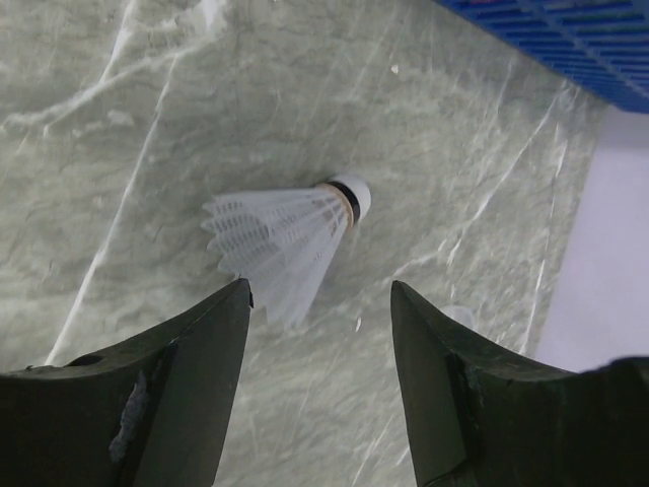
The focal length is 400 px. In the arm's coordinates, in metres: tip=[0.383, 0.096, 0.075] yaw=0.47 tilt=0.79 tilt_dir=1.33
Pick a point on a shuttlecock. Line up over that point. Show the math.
Shuttlecock: at (262, 220)
Going straight down, the gripper lands at: (260, 251)
Offset right in the picture: about 0.001 m
Offset up in the picture: about 0.017 m
Picture right, in the arm's axes = (cos(yaw), sin(yaw)) = (cos(0.47), sin(0.47)) = (0.892, 0.453)
Picture up, in the arm's axes = (-sin(yaw), cos(yaw)) = (-0.453, 0.892)
Move = offset right * picture right + offset up * picture up = 0.001 * (0.892, 0.453) + 0.017 * (-0.453, 0.892) = (-0.007, 0.016) m
Goal = tip + move = (0.383, 0.096) + (-0.007, 0.016) = (0.376, 0.112) m
Length of the move = sqrt((-0.007)^2 + 0.016^2) = 0.017 m
Lined up before the move (within 0.02 m)? 0.017 < 0.02, so yes
